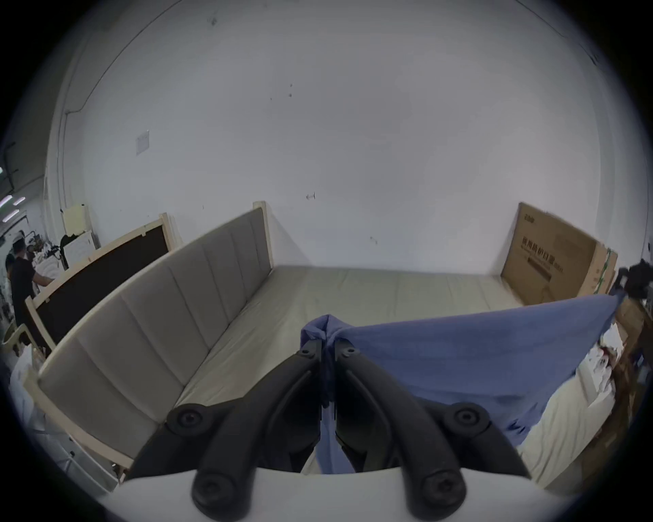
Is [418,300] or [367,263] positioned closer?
[418,300]

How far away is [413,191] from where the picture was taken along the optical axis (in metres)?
0.842

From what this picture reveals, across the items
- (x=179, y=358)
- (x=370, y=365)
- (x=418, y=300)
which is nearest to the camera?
(x=370, y=365)

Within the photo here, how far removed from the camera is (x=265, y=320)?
28.15 inches

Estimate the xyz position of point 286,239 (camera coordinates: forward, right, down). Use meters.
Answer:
(1.069, -0.229, -0.129)

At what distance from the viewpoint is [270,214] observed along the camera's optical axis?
101.5 cm

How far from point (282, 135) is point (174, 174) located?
0.823 meters

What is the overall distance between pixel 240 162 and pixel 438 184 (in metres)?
1.038

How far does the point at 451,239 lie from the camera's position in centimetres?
91.0

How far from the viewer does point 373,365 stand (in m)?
0.077

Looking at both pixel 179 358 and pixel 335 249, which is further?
pixel 335 249

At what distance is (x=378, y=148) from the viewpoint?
2.557ft

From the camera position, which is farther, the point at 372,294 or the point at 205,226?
the point at 205,226

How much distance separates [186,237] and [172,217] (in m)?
0.190

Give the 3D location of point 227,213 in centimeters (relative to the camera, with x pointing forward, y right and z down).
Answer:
(104.7, -60.0, -29.2)

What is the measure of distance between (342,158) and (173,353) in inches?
39.53

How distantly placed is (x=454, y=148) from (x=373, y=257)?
0.722m

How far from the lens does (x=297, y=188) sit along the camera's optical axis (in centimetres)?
92.9

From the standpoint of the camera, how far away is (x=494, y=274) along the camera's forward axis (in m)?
0.945

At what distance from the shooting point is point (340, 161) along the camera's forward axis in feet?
2.742

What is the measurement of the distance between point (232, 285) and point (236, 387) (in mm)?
390

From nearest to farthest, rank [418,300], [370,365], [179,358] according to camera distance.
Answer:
[370,365]
[179,358]
[418,300]

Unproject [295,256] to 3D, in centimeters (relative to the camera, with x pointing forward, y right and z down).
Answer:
(110.9, -18.4, -3.4)
